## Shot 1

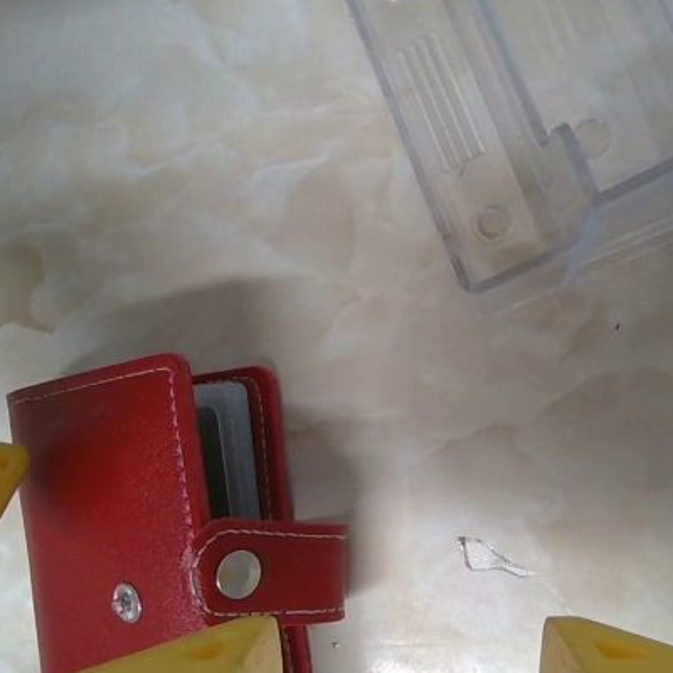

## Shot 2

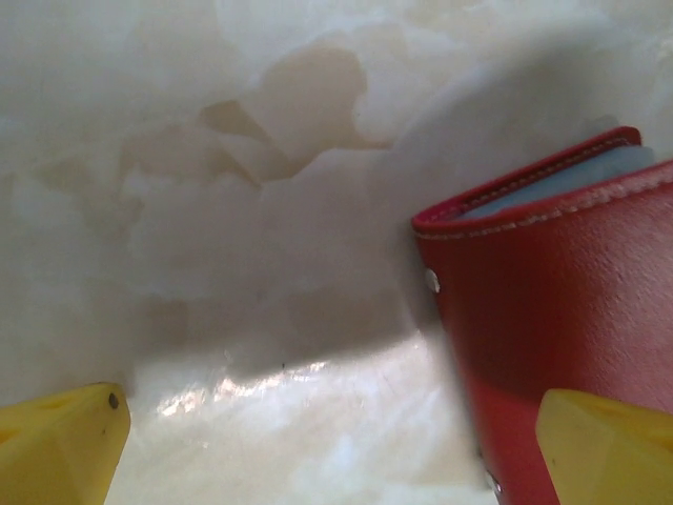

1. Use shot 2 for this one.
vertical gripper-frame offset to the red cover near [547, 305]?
In the wrist view, the vertical jog that puts the tool tip in line with the red cover near [547, 305] is 21 millimeters up.
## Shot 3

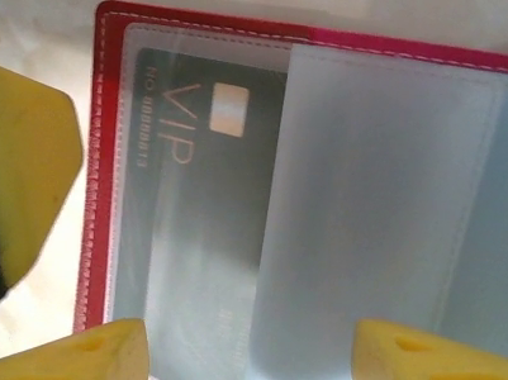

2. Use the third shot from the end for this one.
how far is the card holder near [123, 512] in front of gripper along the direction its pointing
Ignoring sideways offset, the card holder near [123, 512] is ahead of the fingertips along the approach axis by 50 millimeters.
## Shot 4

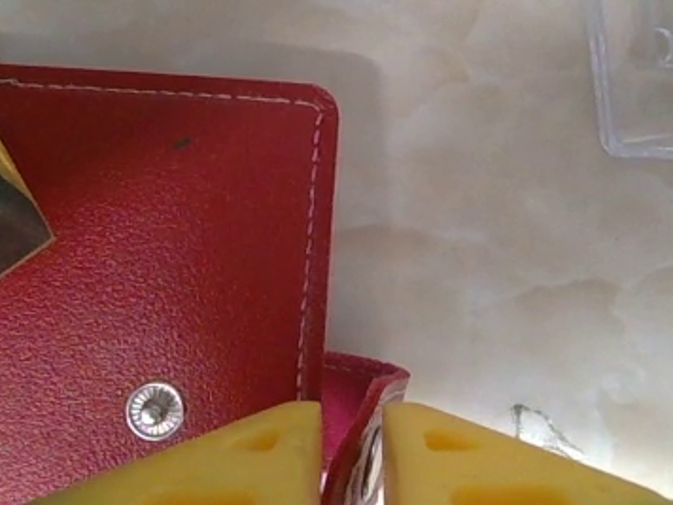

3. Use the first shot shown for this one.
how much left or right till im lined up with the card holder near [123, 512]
The left/right gap between the gripper fingers and the card holder near [123, 512] measures 62 millimeters left.
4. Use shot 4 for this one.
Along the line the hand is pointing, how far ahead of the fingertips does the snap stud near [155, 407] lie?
The approach depth from the fingertips to the snap stud near [155, 407] is about 15 millimeters.
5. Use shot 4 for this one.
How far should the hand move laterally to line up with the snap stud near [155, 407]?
The sideways correction needed to align the end effector with the snap stud near [155, 407] is 30 millimeters left.
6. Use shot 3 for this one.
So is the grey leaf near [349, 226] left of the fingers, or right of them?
With the gripper as reference, the grey leaf near [349, 226] sits to the right.
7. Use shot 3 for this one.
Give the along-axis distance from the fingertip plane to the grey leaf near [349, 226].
The along-axis distance from the fingertips to the grey leaf near [349, 226] works out to 16 millimeters.
